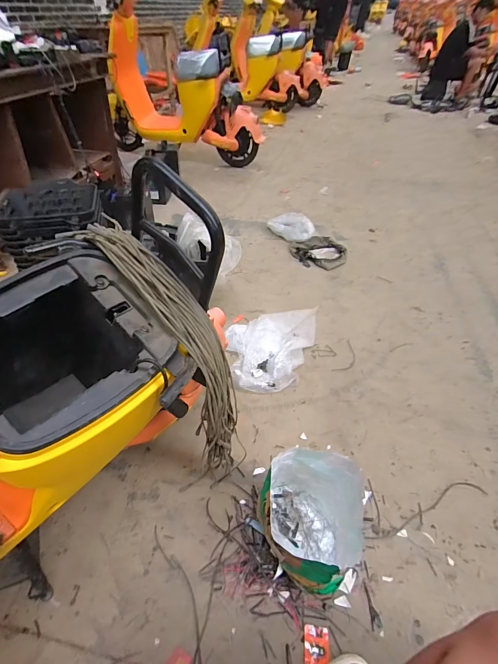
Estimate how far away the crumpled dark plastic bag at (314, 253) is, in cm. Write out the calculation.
Opposite edges: (290, 247), (346, 257)
True size: about 30.7 cm
Size in the image = sqrt((346 - 290)^2 + (257 - 247)^2) = 57 px
Focal length: about 320 px
Distance from the camera = focal length * true size / size in the image = 320 * 30.7 / 57 = 172.4 cm
